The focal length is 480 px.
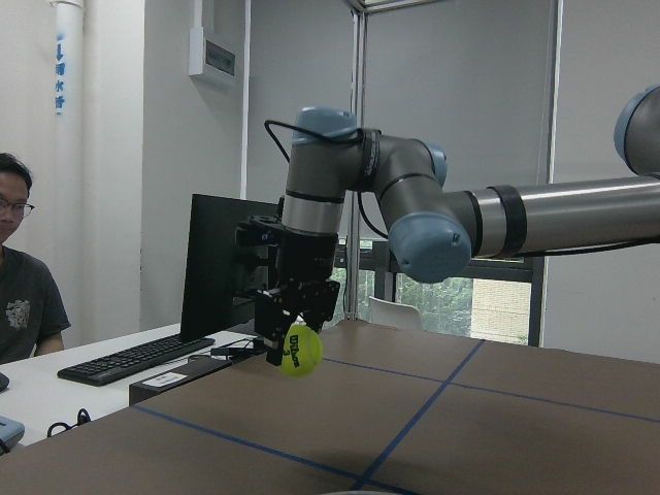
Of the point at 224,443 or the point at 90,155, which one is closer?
the point at 224,443

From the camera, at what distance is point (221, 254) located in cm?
110.7

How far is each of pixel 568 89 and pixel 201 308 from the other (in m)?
2.044

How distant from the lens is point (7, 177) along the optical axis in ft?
4.395

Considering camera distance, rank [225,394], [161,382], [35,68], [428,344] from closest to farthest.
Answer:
[225,394]
[161,382]
[428,344]
[35,68]

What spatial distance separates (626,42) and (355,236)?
5.602 feet

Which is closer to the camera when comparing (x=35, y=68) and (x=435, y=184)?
(x=435, y=184)

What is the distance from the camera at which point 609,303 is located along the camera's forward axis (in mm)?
2223

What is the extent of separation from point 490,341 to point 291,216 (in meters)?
0.843

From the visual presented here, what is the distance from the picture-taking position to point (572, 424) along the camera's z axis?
742mm

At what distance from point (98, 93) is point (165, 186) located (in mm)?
551

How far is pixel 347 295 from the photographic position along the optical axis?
1.440 metres

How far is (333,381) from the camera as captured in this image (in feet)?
2.949

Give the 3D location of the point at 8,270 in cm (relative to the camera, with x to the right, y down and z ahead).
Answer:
(-100.4, 6.6, 149.1)

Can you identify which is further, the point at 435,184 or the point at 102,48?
the point at 102,48

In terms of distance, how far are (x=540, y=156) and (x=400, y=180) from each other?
80.97 inches

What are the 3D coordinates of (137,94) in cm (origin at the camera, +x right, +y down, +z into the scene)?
(-91.0, -73.5, 226.5)

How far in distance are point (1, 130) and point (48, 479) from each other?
2.235 meters

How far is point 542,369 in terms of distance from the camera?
3.344 ft

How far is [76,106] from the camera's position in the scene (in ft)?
7.625

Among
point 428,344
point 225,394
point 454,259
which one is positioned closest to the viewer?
point 454,259

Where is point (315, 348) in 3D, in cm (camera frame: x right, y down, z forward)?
(-1.9, 12.7, 61.6)

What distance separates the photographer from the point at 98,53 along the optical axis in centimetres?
234.2
